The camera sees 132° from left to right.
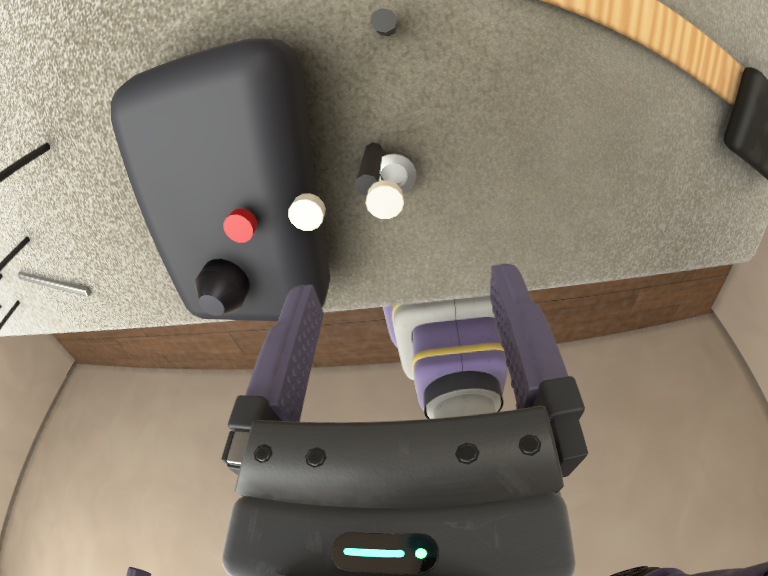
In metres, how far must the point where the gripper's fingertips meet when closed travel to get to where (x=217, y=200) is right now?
0.138

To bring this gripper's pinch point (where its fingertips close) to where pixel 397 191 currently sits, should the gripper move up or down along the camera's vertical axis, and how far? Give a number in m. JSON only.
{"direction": "up", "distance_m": 0.051}

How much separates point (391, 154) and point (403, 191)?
0.031 metres

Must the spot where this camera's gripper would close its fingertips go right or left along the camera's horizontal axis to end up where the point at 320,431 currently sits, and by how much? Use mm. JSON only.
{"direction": "left", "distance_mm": 21}

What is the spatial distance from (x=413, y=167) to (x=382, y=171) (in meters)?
0.025

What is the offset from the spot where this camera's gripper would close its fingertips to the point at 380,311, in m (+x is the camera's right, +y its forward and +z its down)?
(-0.022, 1.234, 0.096)

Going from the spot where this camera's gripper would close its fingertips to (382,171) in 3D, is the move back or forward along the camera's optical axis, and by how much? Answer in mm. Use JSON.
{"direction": "forward", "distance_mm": 114}

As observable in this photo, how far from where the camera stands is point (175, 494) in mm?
1152

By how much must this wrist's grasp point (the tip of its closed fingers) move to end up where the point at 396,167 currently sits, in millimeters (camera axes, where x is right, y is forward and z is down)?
(2, 111, -93)

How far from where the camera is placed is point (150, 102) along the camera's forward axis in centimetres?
14.1

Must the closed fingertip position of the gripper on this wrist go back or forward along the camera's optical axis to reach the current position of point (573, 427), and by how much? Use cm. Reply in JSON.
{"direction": "back", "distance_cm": 6.3}

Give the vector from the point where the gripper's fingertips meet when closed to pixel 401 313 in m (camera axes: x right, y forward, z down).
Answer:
(0.020, 0.380, 0.038)

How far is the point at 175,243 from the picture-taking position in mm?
208

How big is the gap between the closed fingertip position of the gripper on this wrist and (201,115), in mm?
149

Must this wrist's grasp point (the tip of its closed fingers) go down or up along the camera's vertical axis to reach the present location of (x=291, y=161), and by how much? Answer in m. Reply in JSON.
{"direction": "up", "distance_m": 0.076}

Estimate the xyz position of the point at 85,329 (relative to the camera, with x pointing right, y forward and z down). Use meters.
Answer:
(-0.522, 0.412, 0.073)

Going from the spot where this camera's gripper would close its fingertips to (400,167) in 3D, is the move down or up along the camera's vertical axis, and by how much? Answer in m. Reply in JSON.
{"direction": "up", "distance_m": 0.093}

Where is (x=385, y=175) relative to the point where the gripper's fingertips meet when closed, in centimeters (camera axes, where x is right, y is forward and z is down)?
(-0.6, 11.6, -8.8)

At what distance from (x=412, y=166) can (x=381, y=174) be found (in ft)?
0.087

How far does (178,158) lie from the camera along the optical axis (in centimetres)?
16.6
